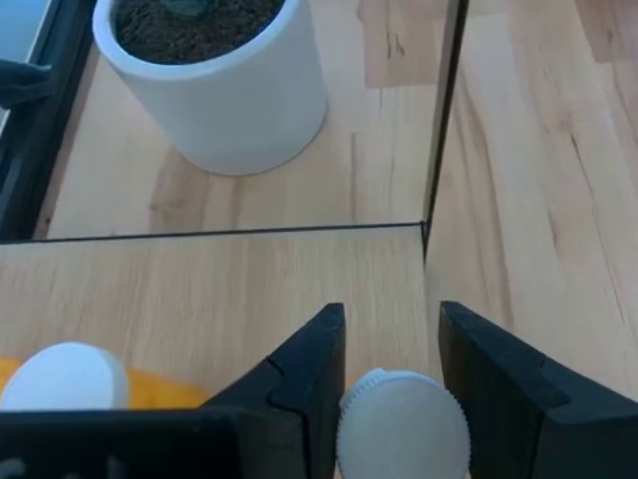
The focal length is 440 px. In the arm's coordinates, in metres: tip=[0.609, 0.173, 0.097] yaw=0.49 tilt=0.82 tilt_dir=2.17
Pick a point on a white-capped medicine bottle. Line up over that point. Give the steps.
White-capped medicine bottle: at (401, 422)
Going straight down, the gripper lands at: (395, 362)
Error right in the image ≈ 0.001 m
Error up in the image ≈ -0.026 m
Image right, in the arm's axes = (cos(yaw), sin(yaw)) = (cos(0.49), sin(0.49)) = (0.882, 0.471)
Image up, in the arm's axes = (-sin(yaw), cos(yaw)) = (-0.471, 0.882)
Move = error right × image right + error up × image up = 0.001 × (0.882, 0.471) + (-0.026) × (-0.471, 0.882) = (0.013, -0.022) m
Target = tip + move = (0.609, 0.173) + (0.013, -0.022) = (0.622, 0.151) m
Length of the move = √(0.013² + (-0.022)²) = 0.026 m
Already lined up (within 0.02 m)? 0.026 ≥ 0.02, so no
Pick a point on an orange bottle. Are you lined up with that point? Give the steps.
Orange bottle: at (61, 386)
Going straight down, the gripper lands at: (395, 362)
Error right in the image ≈ -0.069 m
Error up in the image ≈ -0.017 m
Image right, in the arm's axes = (cos(yaw), sin(yaw)) = (cos(0.49), sin(0.49)) = (0.882, 0.471)
Image up, in the arm's axes = (-sin(yaw), cos(yaw)) = (-0.471, 0.882)
Move = error right × image right + error up × image up = -0.069 × (0.882, 0.471) + (-0.017) × (-0.471, 0.882) = (-0.053, -0.047) m
Target = tip + move = (0.609, 0.173) + (-0.053, -0.047) = (0.556, 0.126) m
Length of the move = √((-0.053)² + (-0.047)²) = 0.071 m
Lined up (within 0.02 m)? 0.071 ≥ 0.02, so no
